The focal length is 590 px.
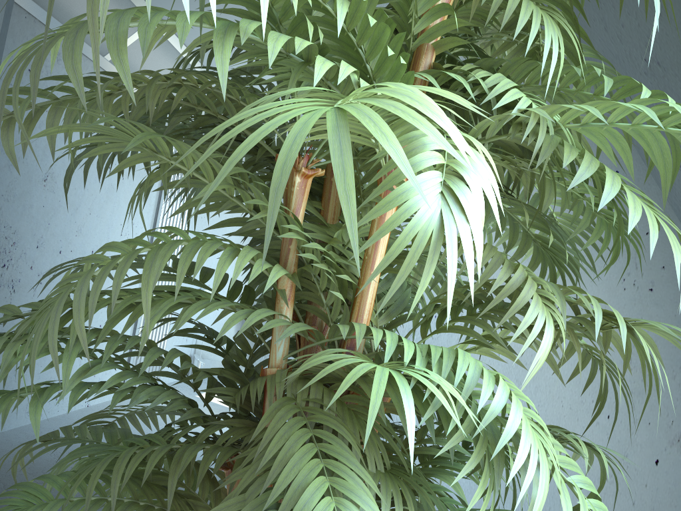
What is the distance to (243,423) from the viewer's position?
723 millimetres

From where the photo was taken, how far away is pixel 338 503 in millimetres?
519

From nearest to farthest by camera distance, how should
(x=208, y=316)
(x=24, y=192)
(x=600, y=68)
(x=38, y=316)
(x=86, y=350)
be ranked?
(x=86, y=350) → (x=38, y=316) → (x=600, y=68) → (x=208, y=316) → (x=24, y=192)

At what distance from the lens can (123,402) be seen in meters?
1.90

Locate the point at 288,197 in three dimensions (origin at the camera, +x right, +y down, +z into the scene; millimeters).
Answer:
(-63, -70, 711)

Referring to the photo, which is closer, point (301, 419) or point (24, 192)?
point (301, 419)

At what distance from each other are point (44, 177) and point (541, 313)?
6.18 ft

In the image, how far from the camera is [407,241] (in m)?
0.41

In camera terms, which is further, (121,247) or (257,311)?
(257,311)

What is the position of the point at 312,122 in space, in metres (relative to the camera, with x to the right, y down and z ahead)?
(-0.01, -0.06, 0.28)

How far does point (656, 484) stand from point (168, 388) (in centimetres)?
150

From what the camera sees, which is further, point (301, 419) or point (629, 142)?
point (629, 142)

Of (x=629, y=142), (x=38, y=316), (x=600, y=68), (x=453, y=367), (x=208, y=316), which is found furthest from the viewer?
(x=208, y=316)

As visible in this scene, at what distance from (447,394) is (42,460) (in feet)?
5.93

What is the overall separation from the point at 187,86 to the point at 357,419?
0.44 meters

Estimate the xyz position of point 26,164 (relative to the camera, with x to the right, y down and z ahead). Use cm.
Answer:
(-108, -31, 203)

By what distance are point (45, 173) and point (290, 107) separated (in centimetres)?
198

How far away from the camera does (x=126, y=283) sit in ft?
6.36

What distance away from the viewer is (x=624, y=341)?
2.13 feet

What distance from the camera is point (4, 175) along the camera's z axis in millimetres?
2034

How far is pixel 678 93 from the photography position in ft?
4.63

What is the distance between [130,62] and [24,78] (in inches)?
15.4

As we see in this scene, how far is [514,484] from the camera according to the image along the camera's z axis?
0.80 metres
